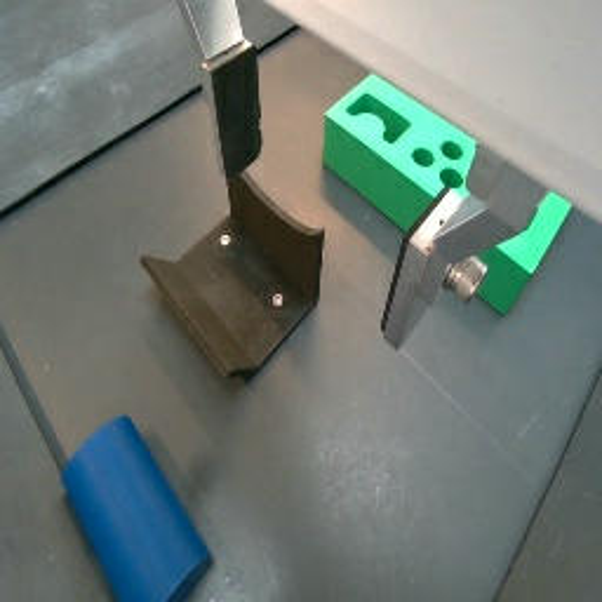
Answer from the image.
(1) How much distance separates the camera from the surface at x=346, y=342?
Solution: approx. 32.7 centimeters
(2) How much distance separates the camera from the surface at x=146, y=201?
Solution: approx. 40.0 centimeters
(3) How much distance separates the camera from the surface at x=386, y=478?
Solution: approx. 27.6 centimeters
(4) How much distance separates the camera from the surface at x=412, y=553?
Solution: approx. 25.4 centimeters
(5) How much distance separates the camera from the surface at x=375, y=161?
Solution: approx. 36.8 centimeters
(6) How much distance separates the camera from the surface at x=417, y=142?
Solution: approx. 36.9 centimeters
